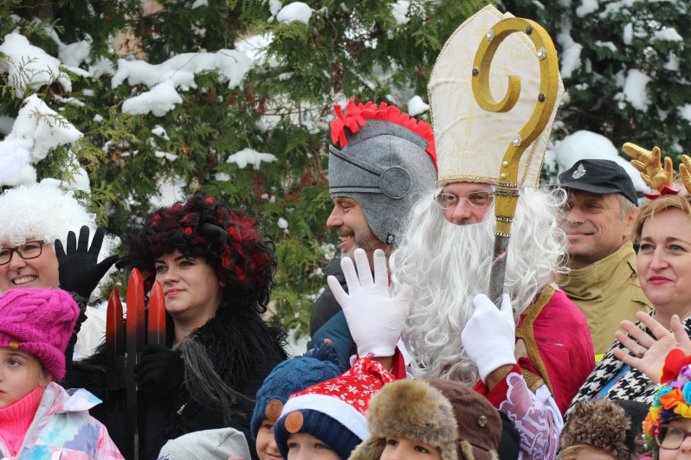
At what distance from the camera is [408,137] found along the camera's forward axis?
9.43m

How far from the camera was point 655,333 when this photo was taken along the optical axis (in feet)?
19.7

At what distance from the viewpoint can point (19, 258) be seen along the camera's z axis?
29.3ft

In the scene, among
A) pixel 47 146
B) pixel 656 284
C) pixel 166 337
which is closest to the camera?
pixel 656 284

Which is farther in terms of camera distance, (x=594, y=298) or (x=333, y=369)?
(x=594, y=298)

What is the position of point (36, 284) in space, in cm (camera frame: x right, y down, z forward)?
(-139, 24, 897)

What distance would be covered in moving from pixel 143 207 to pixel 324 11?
205cm

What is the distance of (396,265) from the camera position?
297 inches

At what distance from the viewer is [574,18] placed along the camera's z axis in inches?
711

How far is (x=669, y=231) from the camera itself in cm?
673

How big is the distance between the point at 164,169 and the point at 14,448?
24.9ft

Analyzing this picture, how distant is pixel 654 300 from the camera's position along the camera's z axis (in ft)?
22.2

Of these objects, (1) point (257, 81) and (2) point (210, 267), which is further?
(1) point (257, 81)

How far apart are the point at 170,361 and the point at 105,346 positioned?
0.52 meters

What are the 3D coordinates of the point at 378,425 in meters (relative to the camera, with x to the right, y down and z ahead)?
(0.09, 0.54, 5.51)

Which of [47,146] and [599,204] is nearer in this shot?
[599,204]

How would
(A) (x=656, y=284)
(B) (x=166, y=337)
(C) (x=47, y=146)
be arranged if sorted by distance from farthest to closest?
(C) (x=47, y=146) > (B) (x=166, y=337) > (A) (x=656, y=284)

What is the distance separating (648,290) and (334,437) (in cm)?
132

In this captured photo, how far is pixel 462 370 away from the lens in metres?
6.74

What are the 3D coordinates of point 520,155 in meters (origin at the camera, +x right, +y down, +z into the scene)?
(0.60, -0.26, 6.80)

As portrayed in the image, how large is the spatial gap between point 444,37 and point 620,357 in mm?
8676

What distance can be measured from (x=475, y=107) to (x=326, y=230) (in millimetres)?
7783

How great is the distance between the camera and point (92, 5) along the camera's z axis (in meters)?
15.5
